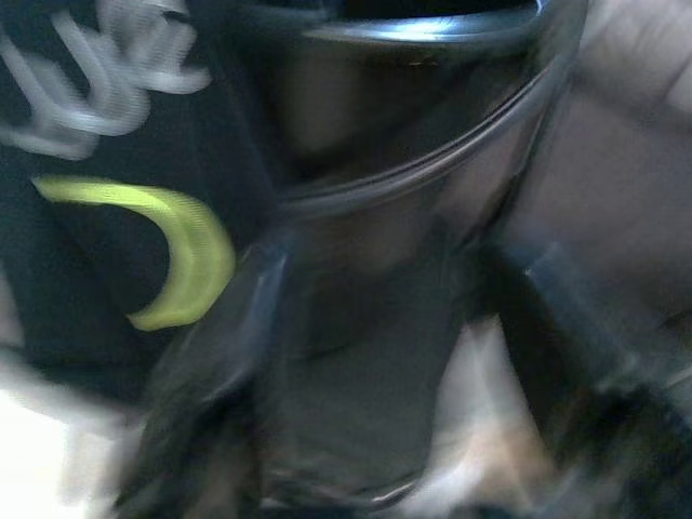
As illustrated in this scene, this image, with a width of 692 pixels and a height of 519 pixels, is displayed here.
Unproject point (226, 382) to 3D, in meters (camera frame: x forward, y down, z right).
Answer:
(0.059, 0.017, -0.016)

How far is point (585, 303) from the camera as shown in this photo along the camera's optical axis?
0.065 m

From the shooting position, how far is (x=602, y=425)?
0.062m

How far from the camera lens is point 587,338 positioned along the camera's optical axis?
2.49 inches

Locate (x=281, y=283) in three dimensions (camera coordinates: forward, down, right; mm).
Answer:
(75, 5, -11)

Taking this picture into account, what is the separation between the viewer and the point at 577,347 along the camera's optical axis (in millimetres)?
64

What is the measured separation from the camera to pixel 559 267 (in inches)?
2.65

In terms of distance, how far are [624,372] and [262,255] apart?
60 millimetres

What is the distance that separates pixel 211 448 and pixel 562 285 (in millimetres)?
54

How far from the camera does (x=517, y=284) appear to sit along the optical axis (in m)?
0.068

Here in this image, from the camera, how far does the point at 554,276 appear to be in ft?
0.213

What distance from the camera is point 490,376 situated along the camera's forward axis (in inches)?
4.07

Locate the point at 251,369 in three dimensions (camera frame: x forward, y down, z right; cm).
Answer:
(5.9, 1.5, -1.2)

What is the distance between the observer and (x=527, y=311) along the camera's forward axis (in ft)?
0.225
